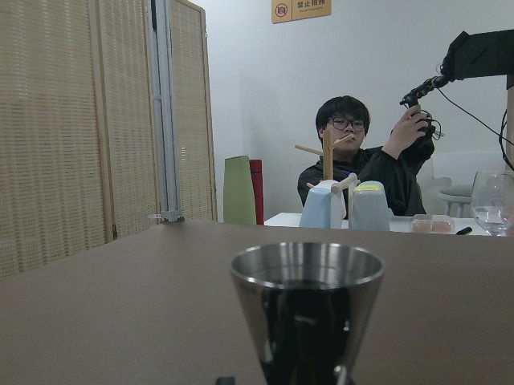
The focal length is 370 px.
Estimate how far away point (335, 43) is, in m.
2.414
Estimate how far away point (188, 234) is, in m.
0.656
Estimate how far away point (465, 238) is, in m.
0.567
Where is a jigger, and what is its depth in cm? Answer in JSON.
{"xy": [307, 294], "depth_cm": 9.4}
